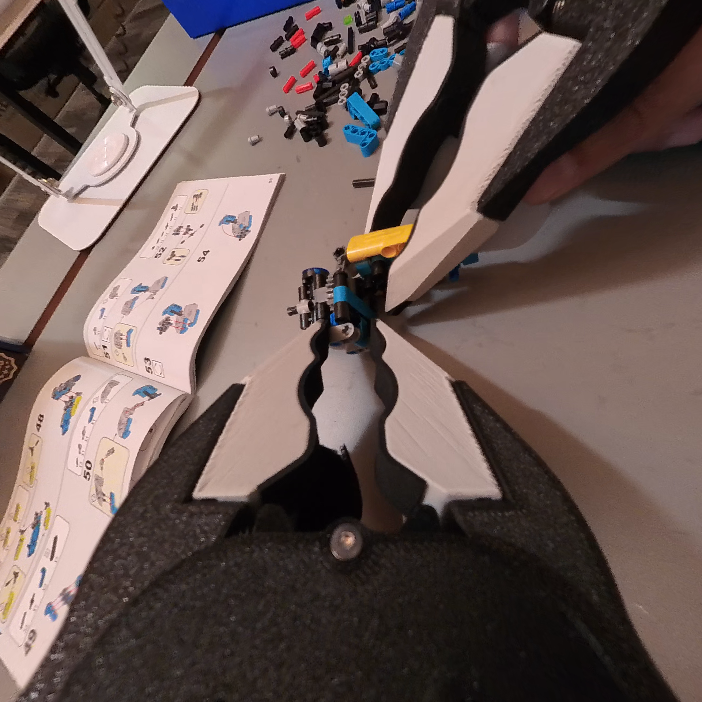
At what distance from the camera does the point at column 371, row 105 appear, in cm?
About 21.8 cm.
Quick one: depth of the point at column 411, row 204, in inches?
About 5.6 in.
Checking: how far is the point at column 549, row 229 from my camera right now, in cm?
About 15.1 cm.
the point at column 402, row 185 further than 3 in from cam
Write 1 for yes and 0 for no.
1
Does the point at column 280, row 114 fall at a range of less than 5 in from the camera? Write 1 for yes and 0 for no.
0
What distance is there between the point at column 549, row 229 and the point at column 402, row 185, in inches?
About 3.2 in.
